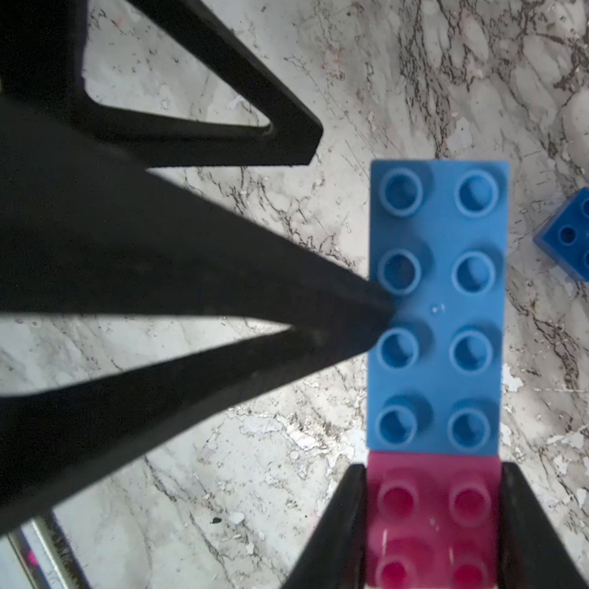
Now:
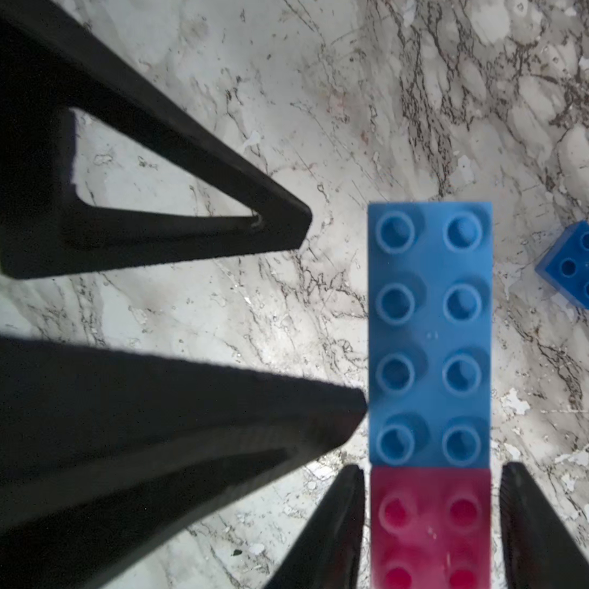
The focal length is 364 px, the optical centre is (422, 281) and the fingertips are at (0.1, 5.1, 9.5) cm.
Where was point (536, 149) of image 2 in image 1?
[539, 113]
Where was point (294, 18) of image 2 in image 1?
out of view
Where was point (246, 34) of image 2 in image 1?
out of view
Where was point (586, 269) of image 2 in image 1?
[586, 238]
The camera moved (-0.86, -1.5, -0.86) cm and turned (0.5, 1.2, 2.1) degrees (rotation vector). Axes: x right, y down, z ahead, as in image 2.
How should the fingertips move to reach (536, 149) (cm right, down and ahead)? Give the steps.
Match in image 1: (539, 113)
Lens distortion: small
With the camera's turn undone = (539, 113) rotated by (-0.5, -1.2, -2.1) degrees = (524, 114)
Parallax in y = 114 - 149 = -35 px
Pixels from centre = 114 - 281 = -167 px
Depth = (focal length · move down - pixels from centre · move ahead) / parallax = (364 · (-1.5) - (-167) · (-0.86)) / (-35) = (-546 - 143.62) / (-35) = -689.62 / (-35) = 19.7 cm
Right of the camera ≈ 6.1 cm
Down from the camera ≈ -6.6 cm
From the fingertips = (right, down, depth) - fingertips = (6.1, -6.6, 19.7) - (0.1, 5.1, 9.5) = (6.0, -11.7, 10.2) cm
Would closing now pinch that exact spot? no
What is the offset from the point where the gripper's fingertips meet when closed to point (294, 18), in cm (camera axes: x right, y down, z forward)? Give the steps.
Match in image 1: out of view, so can't triangulate
Estimated depth ≈ 20.4 cm
Right of the camera ≈ -7.2 cm
Down from the camera ≈ -13.8 cm
From the fingertips = (right, down, depth) - fingertips = (-7.2, -13.8, 20.4) - (0.1, 5.1, 9.5) = (-7.3, -18.9, 10.9) cm
Would closing now pinch that exact spot? no
